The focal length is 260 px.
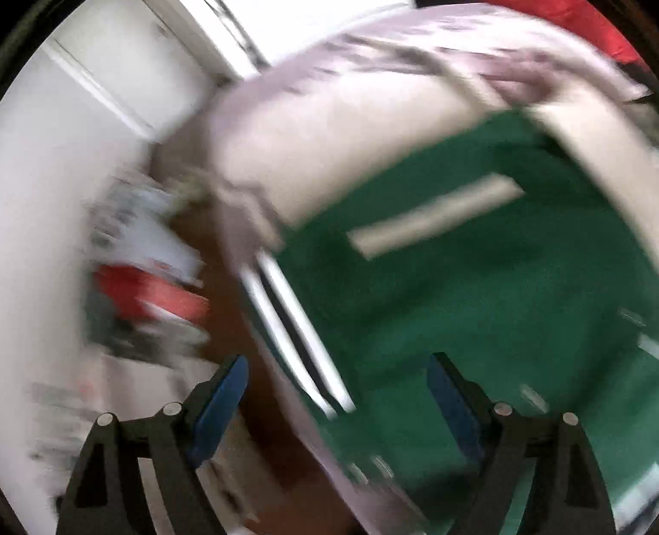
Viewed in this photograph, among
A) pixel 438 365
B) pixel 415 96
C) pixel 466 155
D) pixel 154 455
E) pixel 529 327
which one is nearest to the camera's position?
pixel 154 455

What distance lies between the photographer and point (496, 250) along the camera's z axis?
0.663ft

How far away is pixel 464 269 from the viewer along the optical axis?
206 mm

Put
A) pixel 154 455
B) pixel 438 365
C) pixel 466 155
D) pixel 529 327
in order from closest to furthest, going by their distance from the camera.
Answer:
pixel 154 455, pixel 438 365, pixel 529 327, pixel 466 155

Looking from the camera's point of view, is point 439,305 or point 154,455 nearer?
point 154,455

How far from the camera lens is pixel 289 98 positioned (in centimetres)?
44.8

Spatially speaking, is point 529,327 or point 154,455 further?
point 529,327

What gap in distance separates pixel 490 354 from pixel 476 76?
0.438 meters

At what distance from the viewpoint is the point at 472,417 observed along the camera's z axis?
0.214 feet

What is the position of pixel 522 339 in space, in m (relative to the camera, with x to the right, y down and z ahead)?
(0.161, 0.058, 0.170)

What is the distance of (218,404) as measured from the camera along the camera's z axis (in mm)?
81

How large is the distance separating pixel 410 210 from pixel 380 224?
3.2 cm

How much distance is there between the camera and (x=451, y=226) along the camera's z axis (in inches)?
8.73

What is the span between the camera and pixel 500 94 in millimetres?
277

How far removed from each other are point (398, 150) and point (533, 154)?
6.77 inches

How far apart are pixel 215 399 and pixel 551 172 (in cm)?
34.1

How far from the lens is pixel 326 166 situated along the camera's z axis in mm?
338

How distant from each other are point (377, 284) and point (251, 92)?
596 mm

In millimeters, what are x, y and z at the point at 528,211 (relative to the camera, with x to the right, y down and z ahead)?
(194, -58, 199)

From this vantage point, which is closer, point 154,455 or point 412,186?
point 154,455

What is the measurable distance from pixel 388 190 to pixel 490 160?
12.1 cm

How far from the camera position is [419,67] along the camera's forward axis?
36.8 cm

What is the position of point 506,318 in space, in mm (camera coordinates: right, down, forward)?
(148, 41, 182)
